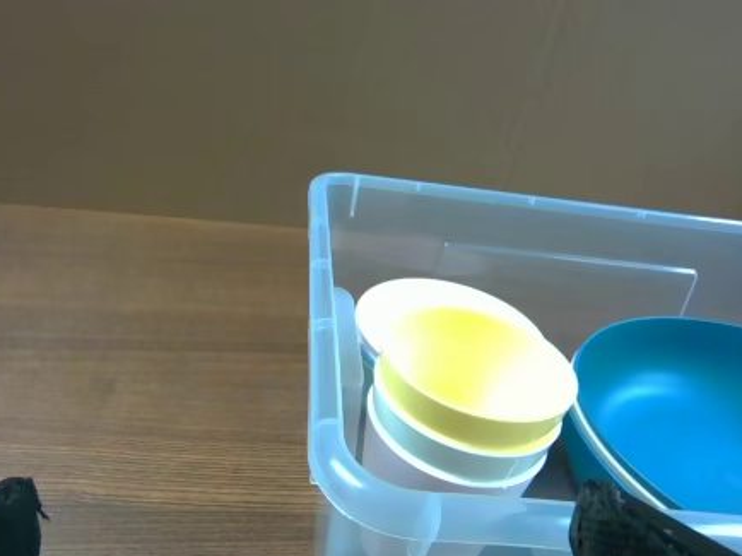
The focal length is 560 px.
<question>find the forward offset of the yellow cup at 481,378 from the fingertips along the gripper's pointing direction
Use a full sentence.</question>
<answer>Looking down the gripper's axis, the fingertips are behind the yellow cup at 481,378 by 11.9 centimetres.</answer>
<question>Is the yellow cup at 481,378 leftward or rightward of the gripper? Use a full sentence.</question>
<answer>With respect to the fingers, the yellow cup at 481,378 is located on the right.</answer>
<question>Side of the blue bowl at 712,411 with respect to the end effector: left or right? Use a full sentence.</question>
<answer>Relative to my fingers, the blue bowl at 712,411 is on my right.</answer>
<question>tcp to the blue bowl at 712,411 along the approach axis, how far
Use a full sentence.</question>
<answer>Measured along the approach axis, the fingertips are short of the blue bowl at 712,411 by 22.5 centimetres.</answer>
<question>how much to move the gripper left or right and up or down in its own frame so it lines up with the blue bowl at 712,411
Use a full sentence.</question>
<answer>The sideways and vertical offset from the gripper's axis to the blue bowl at 712,411 is 26.6 centimetres to the right and 14.7 centimetres down.</answer>
